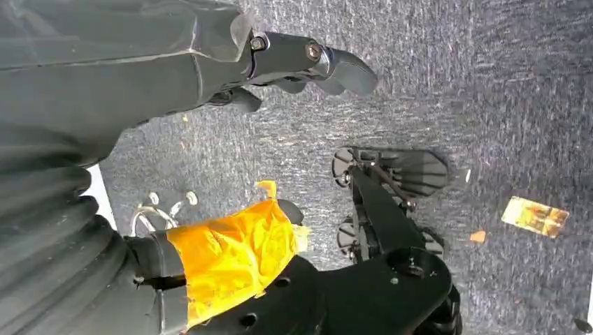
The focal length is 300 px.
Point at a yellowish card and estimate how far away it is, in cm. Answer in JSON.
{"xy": [530, 216], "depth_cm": 53.5}
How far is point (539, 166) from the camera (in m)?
0.507
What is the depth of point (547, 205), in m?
0.519
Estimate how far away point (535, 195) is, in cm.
52.2
